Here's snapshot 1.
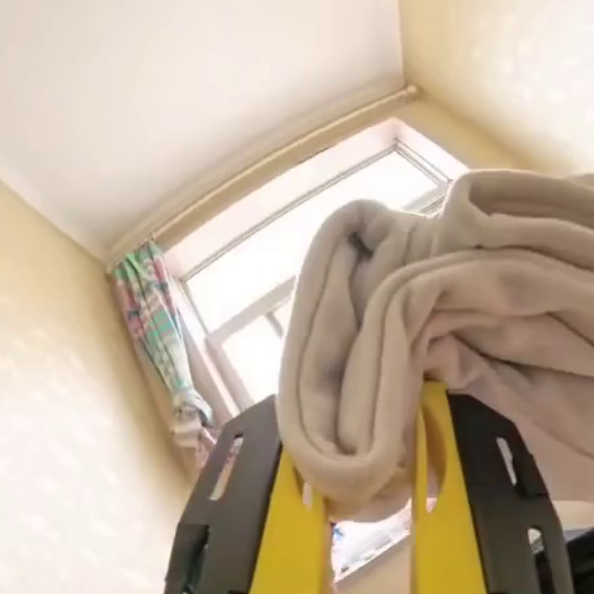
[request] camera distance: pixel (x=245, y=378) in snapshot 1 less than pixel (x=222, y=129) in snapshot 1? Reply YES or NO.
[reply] YES
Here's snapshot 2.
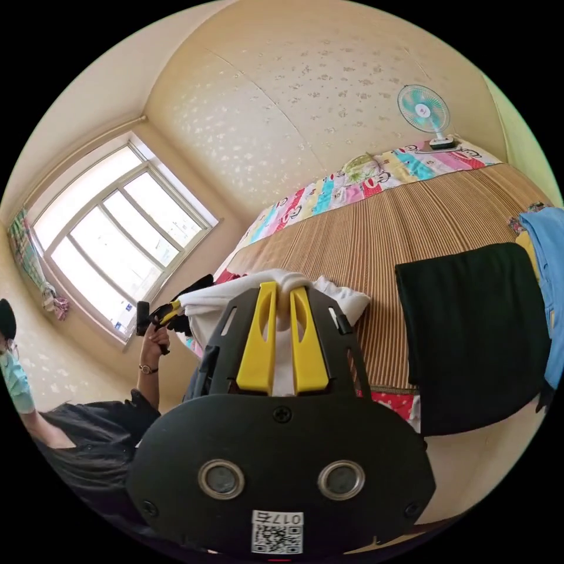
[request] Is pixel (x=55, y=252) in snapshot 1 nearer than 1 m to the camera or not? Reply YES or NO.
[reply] NO
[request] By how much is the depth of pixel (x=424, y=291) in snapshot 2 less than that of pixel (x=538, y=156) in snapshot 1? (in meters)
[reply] 1.6
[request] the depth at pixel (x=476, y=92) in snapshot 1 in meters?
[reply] 2.1
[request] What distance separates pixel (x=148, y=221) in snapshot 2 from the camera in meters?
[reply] 1.6
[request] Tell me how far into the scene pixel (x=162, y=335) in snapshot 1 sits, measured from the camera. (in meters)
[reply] 1.9
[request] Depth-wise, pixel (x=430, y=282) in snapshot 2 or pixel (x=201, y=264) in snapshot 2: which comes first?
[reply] pixel (x=430, y=282) in snapshot 2
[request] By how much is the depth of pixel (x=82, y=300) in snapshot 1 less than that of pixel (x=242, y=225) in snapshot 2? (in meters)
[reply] 0.4
